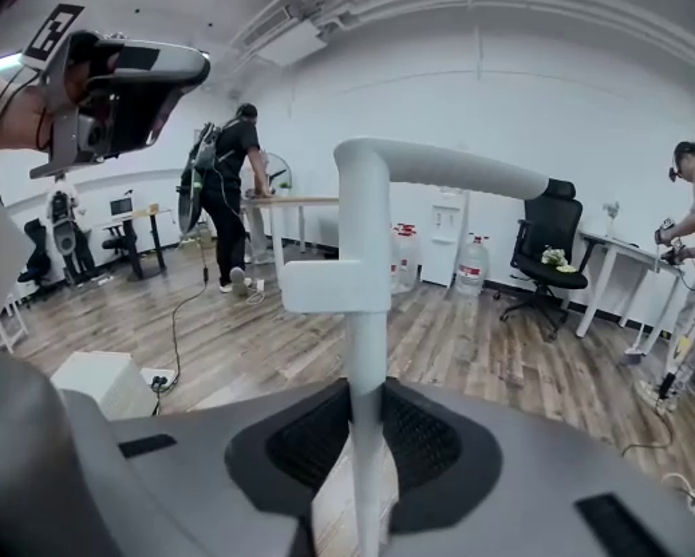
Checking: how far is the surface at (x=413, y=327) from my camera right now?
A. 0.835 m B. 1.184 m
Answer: B.
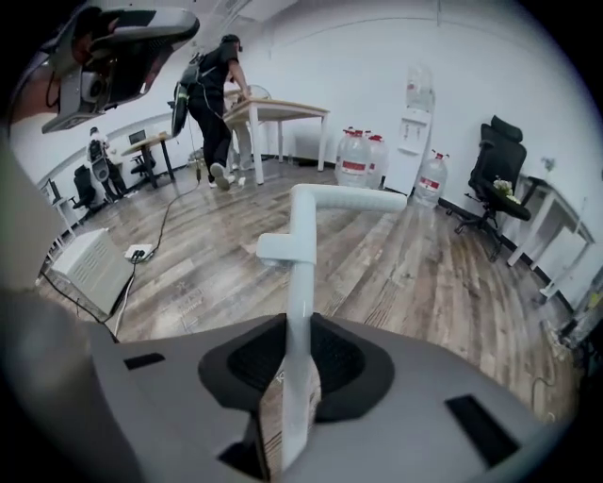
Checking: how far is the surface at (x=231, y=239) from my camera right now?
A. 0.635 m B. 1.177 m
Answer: A.
